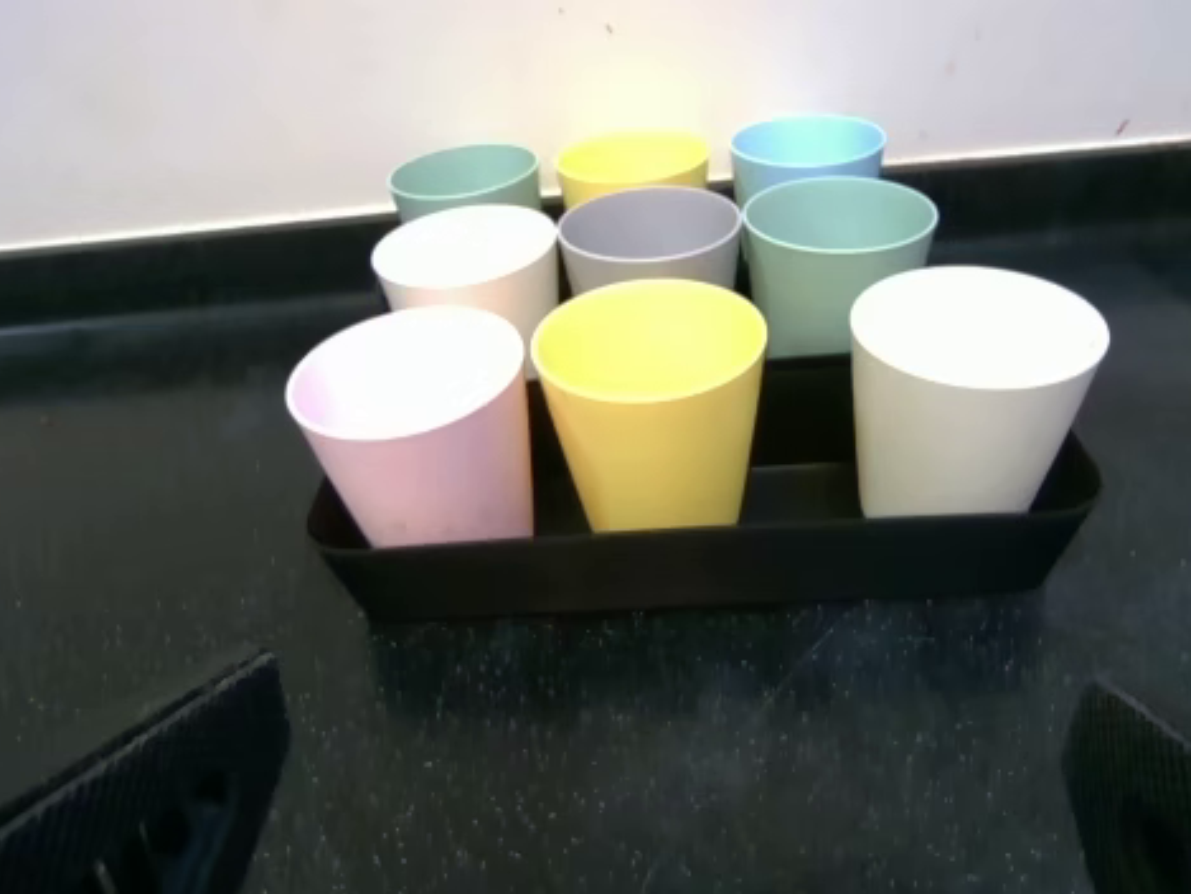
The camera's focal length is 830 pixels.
Input: Which direction, as seen by the camera, would carry the yellow cup located at [646, 346] away from the pink cup located at [405, 394] rather than toward it: right or left?
A: right B: left
Output: A: right
Input: Suppose the yellow cup located at [646, 346] gets towed away from the white cup located at [981, 344]. Which side of the yellow cup located at [646, 346] is at the front, left or right?
A: right B: left
Output: B: left
Input: Horizontally speaking, is the pink cup located at [405, 394] between the white cup located at [981, 344] and the right edge of the image?
A: yes B: no
Output: B: no
Input: Say the tray located at [806, 554] is blown rightward. Does it drift toward the middle or the edge of the image?
A: the middle B: the edge
Output: B: the edge
Input: To spot the tray located at [806, 554] near the beginning of an edge-to-edge sweep of the photo, should the sweep begin at the right or left edge?
A: left B: right
Output: B: right
